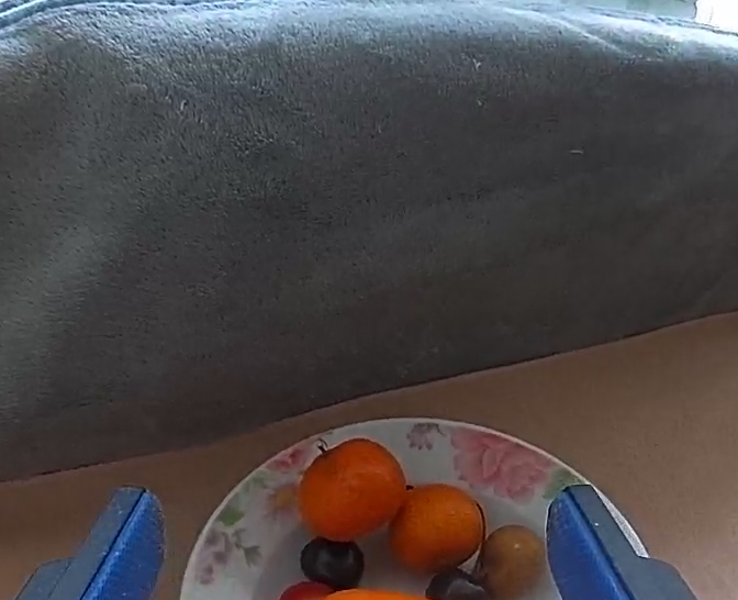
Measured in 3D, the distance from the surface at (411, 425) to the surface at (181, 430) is 9.7cm.
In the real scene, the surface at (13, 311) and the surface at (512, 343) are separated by 23.1cm, point to point.
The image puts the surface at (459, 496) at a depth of 25.4cm.
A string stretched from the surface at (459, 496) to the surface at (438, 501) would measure 1.0cm.
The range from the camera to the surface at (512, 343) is 33.4cm.
